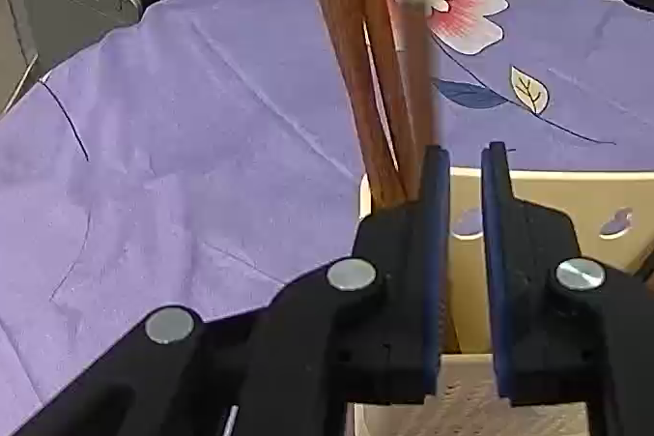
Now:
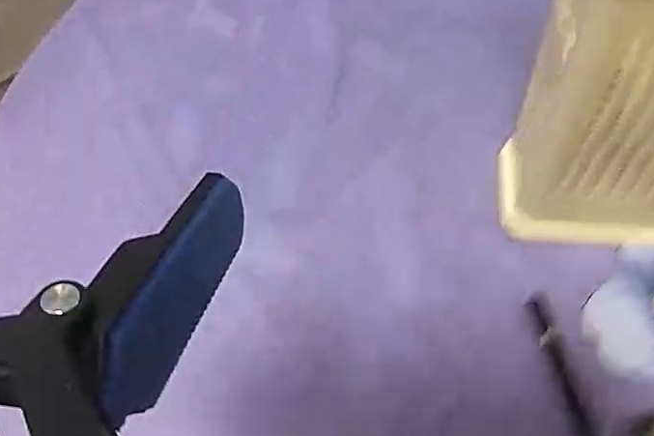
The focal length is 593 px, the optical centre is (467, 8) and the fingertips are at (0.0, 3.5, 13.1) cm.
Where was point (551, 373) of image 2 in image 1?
out of view
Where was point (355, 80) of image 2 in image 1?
[210, 276]
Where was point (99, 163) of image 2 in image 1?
out of view
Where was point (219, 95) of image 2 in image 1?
[78, 302]
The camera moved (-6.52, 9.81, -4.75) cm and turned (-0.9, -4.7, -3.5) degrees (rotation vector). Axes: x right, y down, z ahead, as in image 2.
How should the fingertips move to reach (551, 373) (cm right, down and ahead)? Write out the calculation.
In image 1: out of view, so can't triangulate
Depth ≈ 22.1 cm
Right of the camera ≈ 3.6 cm
Down from the camera ≈ 15.8 cm
From the fingertips = (right, down, depth) − fingertips = (3.6, 15.8, 22.1) − (0.0, 3.5, 13.1) = (3.6, 12.3, 9.0) cm
Would the fingertips close on that exact spot? no
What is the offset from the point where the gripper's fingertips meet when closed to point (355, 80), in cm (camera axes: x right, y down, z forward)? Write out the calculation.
In image 1: (210, 276)
Lens distortion: too large to triangulate
Depth ≈ 34.4 cm
Right of the camera = (x − centre x) × depth ÷ focal length = (355 − 467) × 34.4 ÷ 593 = -6.5 cm
Down from the camera = (y − centre y) × depth ÷ focal length = (80 − 8) × 34.4 ÷ 593 = 4.2 cm
From the fingertips = (right, down, depth) − fingertips = (-6.5, 4.2, 34.4) − (0.0, 3.5, 13.1) = (-6.5, 0.7, 21.3) cm
Would the fingertips close on that exact spot? no
